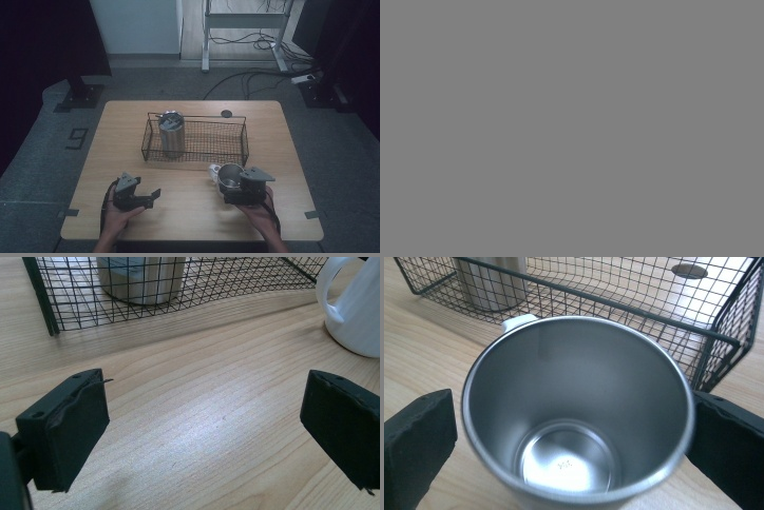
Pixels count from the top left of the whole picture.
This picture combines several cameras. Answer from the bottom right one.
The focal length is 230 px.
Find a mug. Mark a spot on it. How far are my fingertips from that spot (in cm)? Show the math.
Where the fingertips would meet: at (563, 396), depth: about 11.2 cm
Mug: at (575, 415), depth: about 13.4 cm
Forward = object depth - fingertip depth = 13.4 - 11.2 = 2.2 cm
Right of the fingertips: about 0.9 cm
Down from the fingertips: about 1.2 cm
Straight-line distance = sqrt(forward^2 + right^2 + down^2) = sqrt(2.2^2 + 0.9^2 + 1.2^2) = 2.7 cm
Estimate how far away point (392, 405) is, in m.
0.212
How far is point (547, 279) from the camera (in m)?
0.345
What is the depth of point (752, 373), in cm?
21.6
